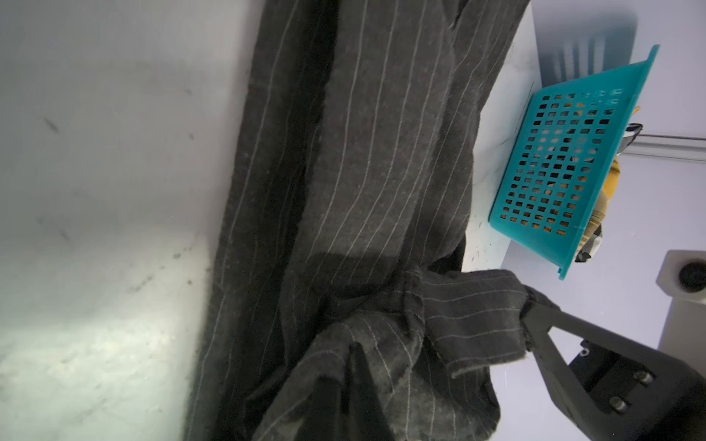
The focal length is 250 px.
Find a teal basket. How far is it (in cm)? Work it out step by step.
Location: (579, 112)
Edges: (521, 127), (611, 163)
Span in pixels = √((611 - 521)² + (163 - 127)²) = 97 px
Actual span ≈ 11.5 cm
Distance = focal length · actual span / span in pixels = 250 · 11.5 / 97 = 29.6 cm
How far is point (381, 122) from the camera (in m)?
0.09
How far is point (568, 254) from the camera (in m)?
0.29
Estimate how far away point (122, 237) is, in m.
0.08
